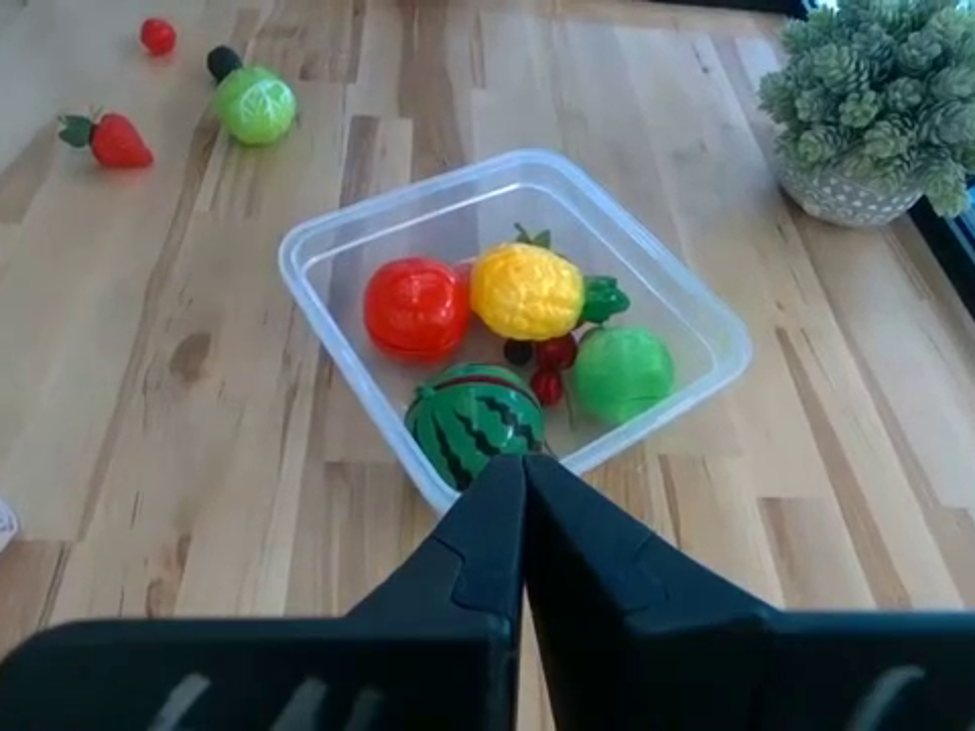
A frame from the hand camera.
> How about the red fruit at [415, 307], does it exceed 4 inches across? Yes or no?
No.
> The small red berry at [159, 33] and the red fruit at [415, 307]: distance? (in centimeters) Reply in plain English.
As the crow flies, the small red berry at [159, 33] to the red fruit at [415, 307] is 36.8 centimeters.
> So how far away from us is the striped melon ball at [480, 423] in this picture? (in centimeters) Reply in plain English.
The range from the camera to the striped melon ball at [480, 423] is 27.5 centimeters.
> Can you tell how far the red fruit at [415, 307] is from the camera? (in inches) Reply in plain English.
The red fruit at [415, 307] lies at roughly 13.3 inches from the camera.
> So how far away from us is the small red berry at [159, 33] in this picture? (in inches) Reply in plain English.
From the viewpoint of this photo, the small red berry at [159, 33] is 20.5 inches away.
